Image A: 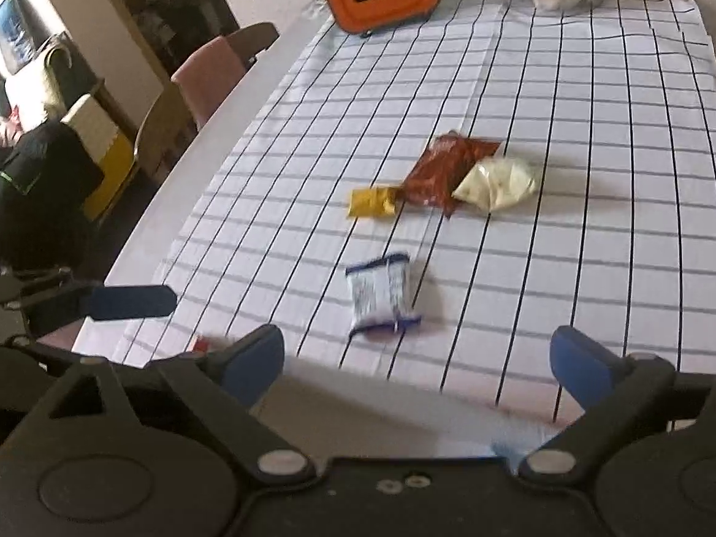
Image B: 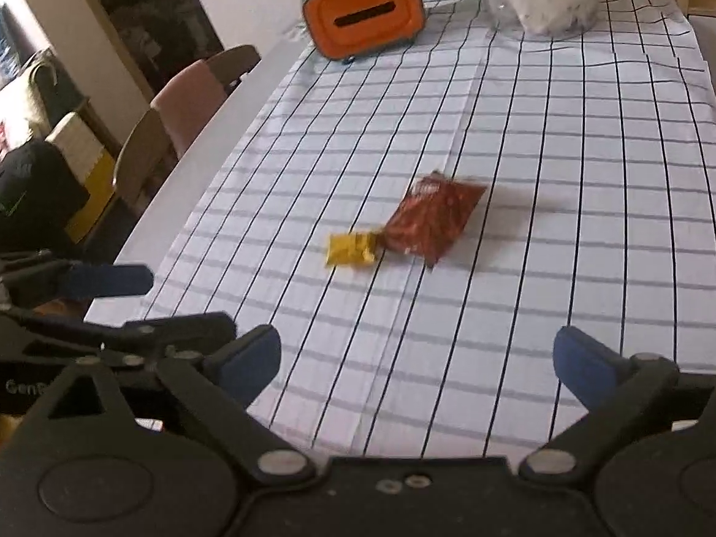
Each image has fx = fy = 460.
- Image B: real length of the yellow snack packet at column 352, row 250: 5.9 cm
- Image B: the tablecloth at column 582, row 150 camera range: 48.5 cm
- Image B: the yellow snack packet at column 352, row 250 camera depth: 44.5 cm
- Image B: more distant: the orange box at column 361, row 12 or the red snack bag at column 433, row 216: The orange box
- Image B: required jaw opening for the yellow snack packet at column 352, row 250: 3.8 cm
